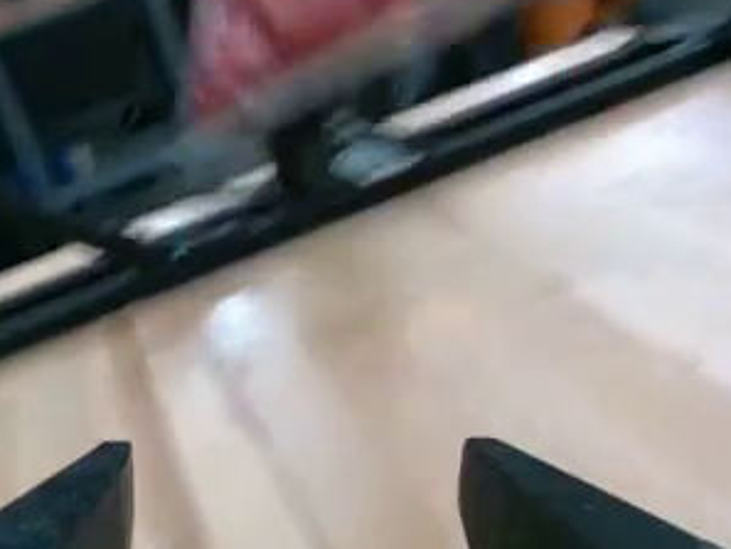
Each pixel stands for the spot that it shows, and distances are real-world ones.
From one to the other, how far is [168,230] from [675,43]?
443 millimetres

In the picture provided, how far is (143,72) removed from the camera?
2.95 meters

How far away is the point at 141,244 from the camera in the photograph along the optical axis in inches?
22.73

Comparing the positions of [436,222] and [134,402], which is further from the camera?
[436,222]

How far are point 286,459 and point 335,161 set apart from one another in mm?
323

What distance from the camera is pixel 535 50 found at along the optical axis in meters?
2.94

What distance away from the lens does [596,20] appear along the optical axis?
2.92m

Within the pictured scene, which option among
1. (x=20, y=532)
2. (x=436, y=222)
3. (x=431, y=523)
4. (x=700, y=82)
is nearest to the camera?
(x=20, y=532)

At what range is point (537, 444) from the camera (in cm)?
36.4

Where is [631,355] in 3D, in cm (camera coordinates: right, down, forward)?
(12.3, 3.9, 40.6)

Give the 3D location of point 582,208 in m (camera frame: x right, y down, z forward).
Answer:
(0.134, -0.041, 0.548)

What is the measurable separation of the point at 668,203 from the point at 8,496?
0.43 m

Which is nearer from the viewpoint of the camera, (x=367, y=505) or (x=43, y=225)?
(x=367, y=505)

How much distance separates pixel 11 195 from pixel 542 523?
1.702 feet

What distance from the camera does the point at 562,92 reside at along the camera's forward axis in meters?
0.69

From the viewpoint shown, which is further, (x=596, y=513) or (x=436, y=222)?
(x=436, y=222)

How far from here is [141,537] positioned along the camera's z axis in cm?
35.8

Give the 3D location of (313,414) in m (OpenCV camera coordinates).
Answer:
(-0.028, 0.073, 0.415)

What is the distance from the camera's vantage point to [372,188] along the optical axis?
0.63 m

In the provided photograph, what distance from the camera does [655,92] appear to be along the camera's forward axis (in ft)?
2.27

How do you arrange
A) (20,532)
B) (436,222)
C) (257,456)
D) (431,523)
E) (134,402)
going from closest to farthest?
(20,532) → (431,523) → (257,456) → (134,402) → (436,222)

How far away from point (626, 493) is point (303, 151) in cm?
36.7

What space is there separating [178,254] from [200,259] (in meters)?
0.02
